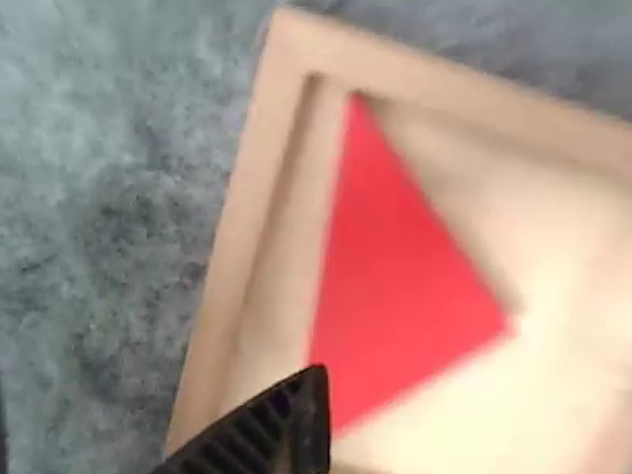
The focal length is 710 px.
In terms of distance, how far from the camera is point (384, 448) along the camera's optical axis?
19.0 cm

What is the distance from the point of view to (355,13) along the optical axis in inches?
5.92

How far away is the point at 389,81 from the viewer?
0.144m

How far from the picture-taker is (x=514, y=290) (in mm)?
168

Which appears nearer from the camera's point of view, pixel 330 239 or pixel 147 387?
pixel 330 239

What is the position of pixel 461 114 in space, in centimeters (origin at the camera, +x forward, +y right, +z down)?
(14.5, 3.0, -2.5)

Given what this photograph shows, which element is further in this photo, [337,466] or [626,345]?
[337,466]

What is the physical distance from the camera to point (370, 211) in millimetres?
163

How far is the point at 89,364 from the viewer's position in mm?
192

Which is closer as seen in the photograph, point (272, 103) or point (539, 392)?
point (272, 103)

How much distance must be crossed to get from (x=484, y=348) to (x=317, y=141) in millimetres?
65

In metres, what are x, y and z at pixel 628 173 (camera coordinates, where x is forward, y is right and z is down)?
(0.147, 0.066, -0.013)

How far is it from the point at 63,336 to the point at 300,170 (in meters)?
0.079

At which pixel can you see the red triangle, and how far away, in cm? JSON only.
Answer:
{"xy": [397, 281], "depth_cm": 16.8}

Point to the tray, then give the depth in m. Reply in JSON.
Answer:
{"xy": [239, 234], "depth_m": 0.161}

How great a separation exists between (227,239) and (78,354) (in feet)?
0.197

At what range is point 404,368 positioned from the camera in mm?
176

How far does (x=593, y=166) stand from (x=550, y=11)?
3.3 centimetres

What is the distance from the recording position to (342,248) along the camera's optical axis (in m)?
0.168
